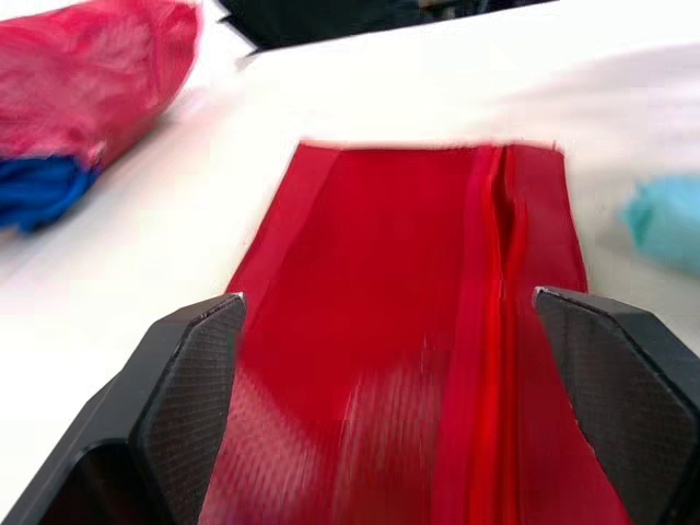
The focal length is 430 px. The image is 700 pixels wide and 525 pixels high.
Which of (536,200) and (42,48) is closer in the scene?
(536,200)

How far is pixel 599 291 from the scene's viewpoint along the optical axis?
0.580 feet

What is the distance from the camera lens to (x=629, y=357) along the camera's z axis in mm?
67

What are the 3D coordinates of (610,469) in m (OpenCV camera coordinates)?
(0.044, 0.035, 0.073)

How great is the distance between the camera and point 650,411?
62 mm

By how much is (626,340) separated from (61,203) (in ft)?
1.311

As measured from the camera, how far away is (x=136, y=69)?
0.409 meters

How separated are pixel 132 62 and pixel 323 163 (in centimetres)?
25.2

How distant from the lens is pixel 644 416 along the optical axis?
0.063 metres

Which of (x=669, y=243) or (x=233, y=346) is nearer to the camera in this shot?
(x=233, y=346)

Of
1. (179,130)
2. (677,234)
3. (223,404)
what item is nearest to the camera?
(223,404)

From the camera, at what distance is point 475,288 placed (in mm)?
186

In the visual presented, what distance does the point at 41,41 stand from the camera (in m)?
0.364

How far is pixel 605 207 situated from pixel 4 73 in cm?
43.6

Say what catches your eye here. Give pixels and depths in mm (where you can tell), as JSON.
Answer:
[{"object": "red pouch", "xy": [406, 329]}, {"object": "zip", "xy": [506, 273], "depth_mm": 183}]

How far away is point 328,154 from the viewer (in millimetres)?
307

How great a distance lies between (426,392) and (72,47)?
0.425 metres

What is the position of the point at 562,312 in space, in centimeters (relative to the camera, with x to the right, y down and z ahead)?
(4.5, 1.0, 9.1)
